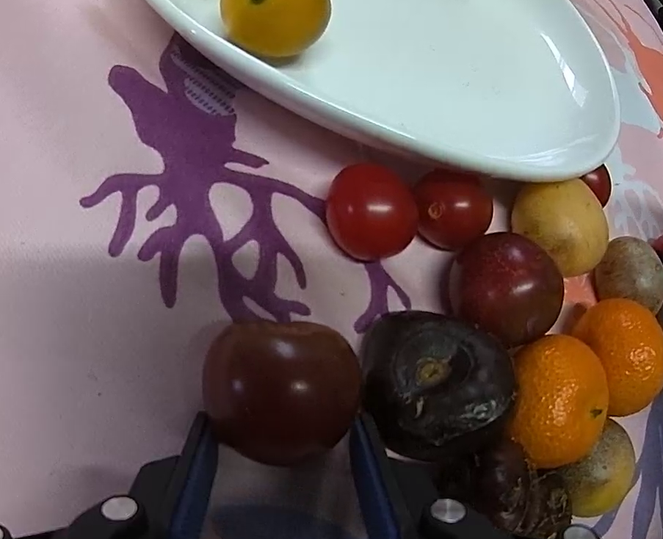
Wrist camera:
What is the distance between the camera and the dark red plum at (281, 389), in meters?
0.098 meters.
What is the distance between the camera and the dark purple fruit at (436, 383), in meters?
0.118 meters.
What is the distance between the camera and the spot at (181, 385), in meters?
0.120 meters.
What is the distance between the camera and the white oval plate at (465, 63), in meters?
0.200 meters.
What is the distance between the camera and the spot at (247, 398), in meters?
0.098 meters.
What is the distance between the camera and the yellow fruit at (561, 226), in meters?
0.159 meters.
